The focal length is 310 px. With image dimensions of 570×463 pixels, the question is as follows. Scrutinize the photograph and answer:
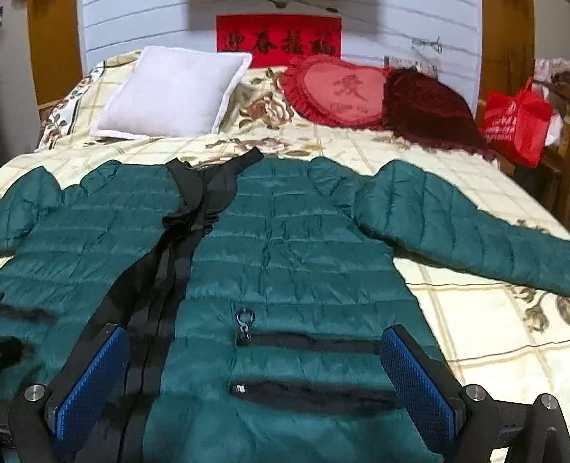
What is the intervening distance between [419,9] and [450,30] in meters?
0.16

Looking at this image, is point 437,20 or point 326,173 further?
point 437,20

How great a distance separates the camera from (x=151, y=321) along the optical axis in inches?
8.24

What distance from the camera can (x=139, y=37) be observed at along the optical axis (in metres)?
1.00

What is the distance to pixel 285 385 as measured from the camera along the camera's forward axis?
17.6 centimetres

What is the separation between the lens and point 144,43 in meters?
1.01

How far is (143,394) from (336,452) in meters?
0.12

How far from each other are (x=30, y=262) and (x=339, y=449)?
0.35 m

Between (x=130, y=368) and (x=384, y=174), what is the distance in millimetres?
372

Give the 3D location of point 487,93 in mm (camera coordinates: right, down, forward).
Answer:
(942, -627, 1061)

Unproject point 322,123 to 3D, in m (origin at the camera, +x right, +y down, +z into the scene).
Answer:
(0.141, -0.387, 1.049)

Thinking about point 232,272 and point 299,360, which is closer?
point 299,360

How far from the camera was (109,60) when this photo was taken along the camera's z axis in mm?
936

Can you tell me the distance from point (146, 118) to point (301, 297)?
77.4cm

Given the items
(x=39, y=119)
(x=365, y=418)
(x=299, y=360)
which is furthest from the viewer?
(x=39, y=119)

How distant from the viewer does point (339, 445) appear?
0.14 m

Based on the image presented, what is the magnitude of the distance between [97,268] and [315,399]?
0.23 m

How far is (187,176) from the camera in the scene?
17.08 inches

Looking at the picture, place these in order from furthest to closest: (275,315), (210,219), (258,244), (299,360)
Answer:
(210,219) > (258,244) > (275,315) > (299,360)

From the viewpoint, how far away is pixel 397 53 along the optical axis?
1044 mm

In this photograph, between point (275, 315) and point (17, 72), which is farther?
point (17, 72)

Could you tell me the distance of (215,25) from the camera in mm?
999

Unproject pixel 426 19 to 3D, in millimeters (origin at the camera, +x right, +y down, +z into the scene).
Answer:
(615, -876, 940)
